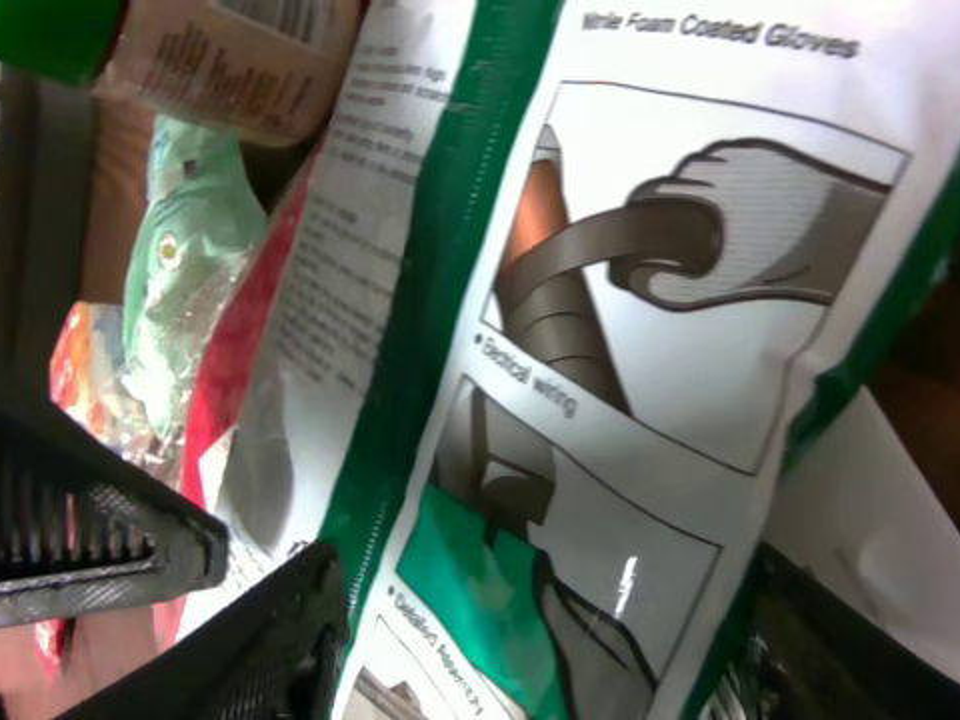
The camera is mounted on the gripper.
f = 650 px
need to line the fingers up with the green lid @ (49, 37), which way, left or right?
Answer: The lateral correction needed for the green lid @ (49, 37) is to the left.
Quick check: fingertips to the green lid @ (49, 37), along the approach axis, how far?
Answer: In the pointing direction, the distance still to close between the jaws and the green lid @ (49, 37) is 0.09 m.
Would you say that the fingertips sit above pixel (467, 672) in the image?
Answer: Yes.
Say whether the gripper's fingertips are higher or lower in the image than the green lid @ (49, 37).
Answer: The gripper's fingertips are lower in the image.
